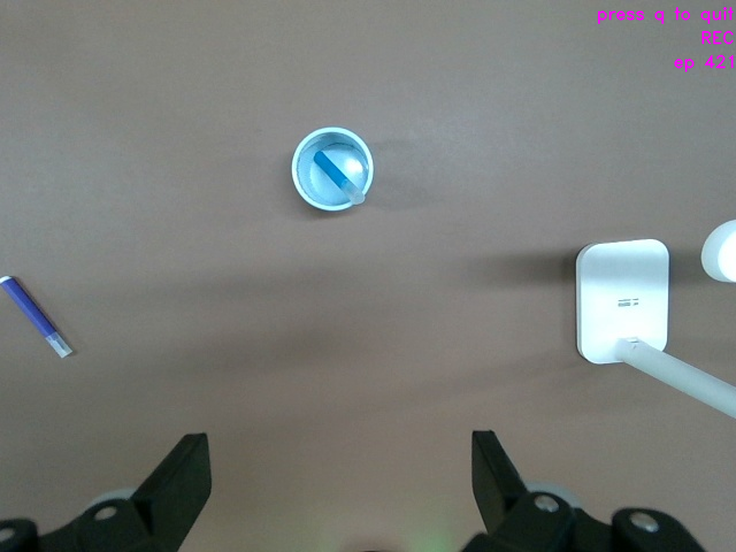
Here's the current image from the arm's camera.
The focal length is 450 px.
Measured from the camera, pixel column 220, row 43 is 55.1 centimetres away.
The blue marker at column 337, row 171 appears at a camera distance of 52.3 centimetres.
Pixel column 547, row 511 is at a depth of 10.0 centimetres.
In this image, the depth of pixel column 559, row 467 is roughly 66.2 centimetres.
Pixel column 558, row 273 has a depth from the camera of 60.7 centimetres.
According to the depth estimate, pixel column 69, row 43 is 55.0 centimetres from the camera.
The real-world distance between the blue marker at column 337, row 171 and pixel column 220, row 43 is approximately 22.7 centimetres.
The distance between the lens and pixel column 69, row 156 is 57.5 centimetres.
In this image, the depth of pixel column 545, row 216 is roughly 59.3 centimetres.
